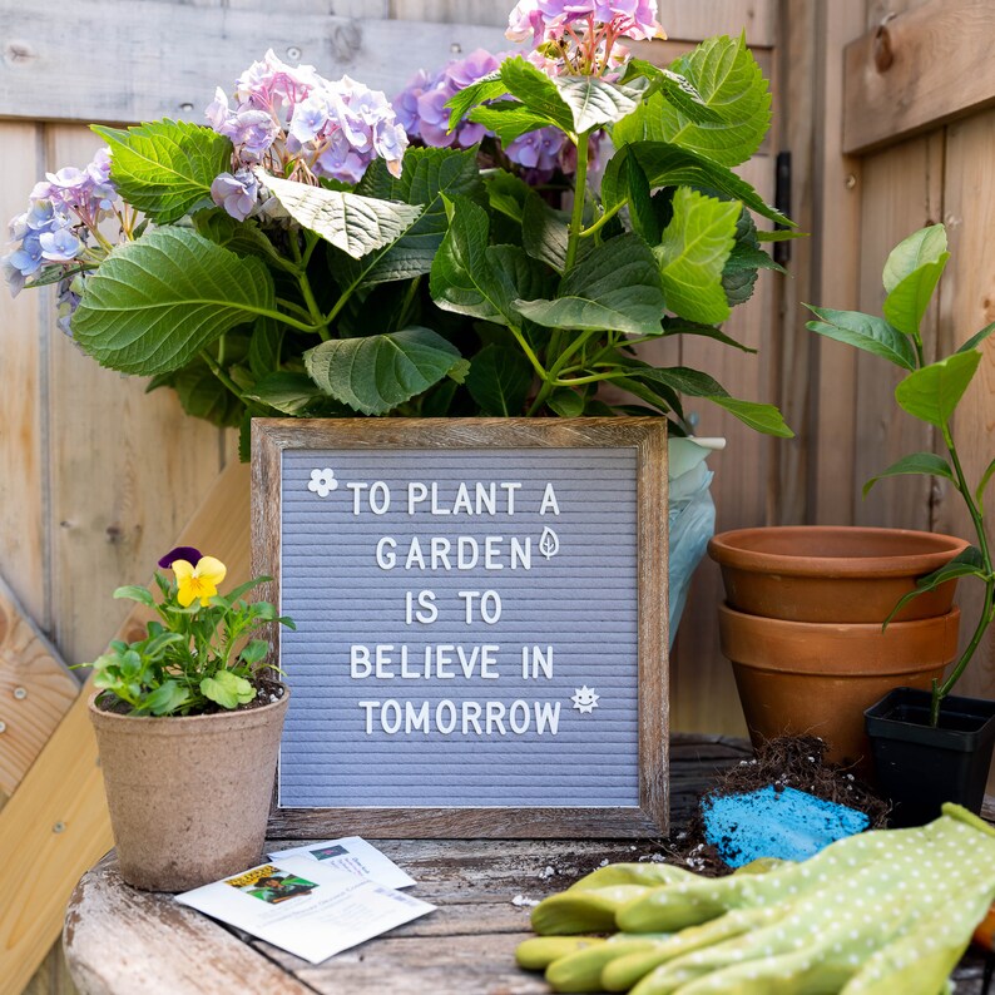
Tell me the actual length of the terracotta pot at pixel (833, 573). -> Roughly 6.0 inches.
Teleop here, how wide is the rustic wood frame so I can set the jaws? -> Roughly 11.6 inches.
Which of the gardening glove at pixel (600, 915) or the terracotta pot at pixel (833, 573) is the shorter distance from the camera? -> The gardening glove.
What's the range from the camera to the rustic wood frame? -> Roughly 39.0 inches.
